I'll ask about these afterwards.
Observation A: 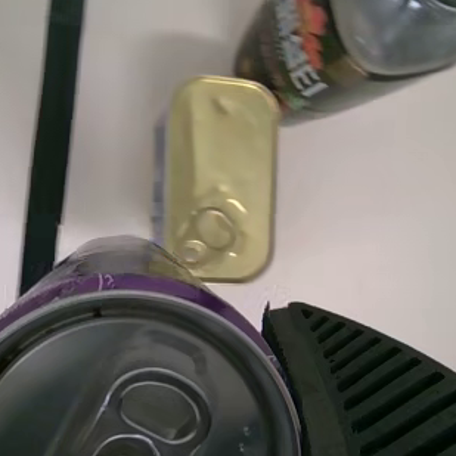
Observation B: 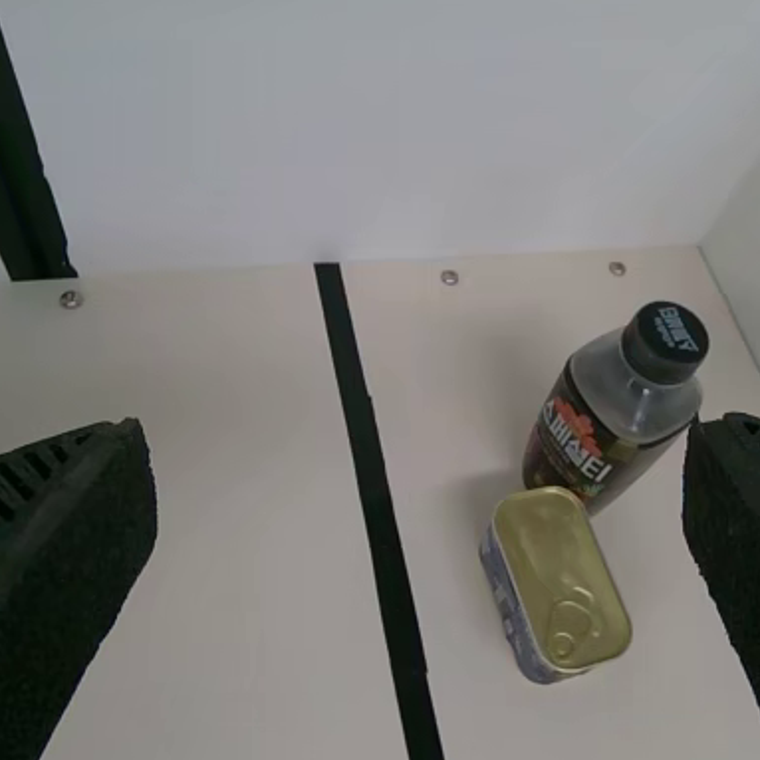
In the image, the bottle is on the right.
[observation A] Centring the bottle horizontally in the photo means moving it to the left.
